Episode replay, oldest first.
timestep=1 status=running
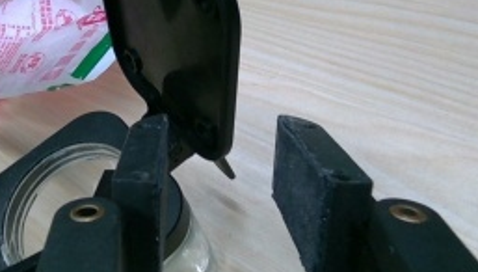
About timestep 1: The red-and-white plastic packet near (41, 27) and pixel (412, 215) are 30 centimeters apart.
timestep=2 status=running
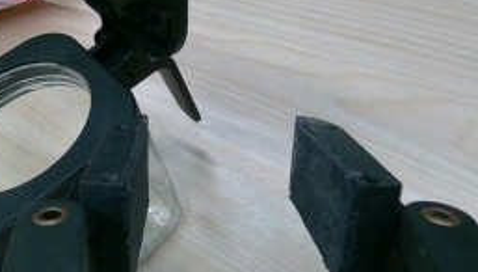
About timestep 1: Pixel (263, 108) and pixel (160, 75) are 13 centimeters apart.
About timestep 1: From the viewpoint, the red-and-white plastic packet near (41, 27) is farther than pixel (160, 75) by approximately 15 centimeters.
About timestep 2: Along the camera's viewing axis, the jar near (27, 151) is 22 centimeters out.
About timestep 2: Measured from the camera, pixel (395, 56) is 24 centimeters away.
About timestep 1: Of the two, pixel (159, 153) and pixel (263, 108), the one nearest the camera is pixel (159, 153).
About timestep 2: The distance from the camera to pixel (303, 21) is 27 centimeters.
